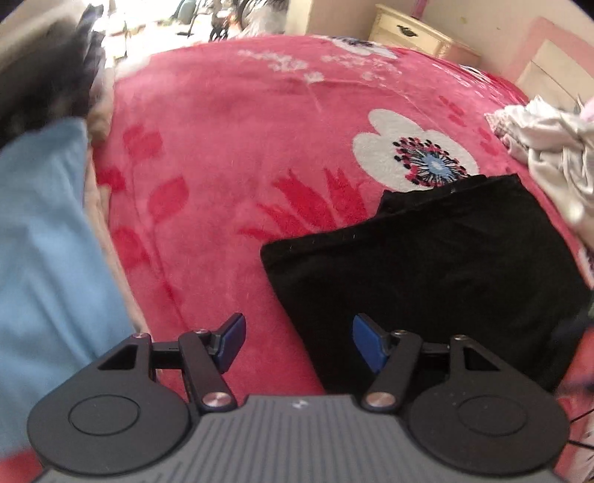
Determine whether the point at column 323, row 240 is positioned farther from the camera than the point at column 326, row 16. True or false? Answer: false
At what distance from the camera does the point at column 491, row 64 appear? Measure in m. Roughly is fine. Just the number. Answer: 1.01
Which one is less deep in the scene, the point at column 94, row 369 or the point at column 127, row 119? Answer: point at column 94, row 369
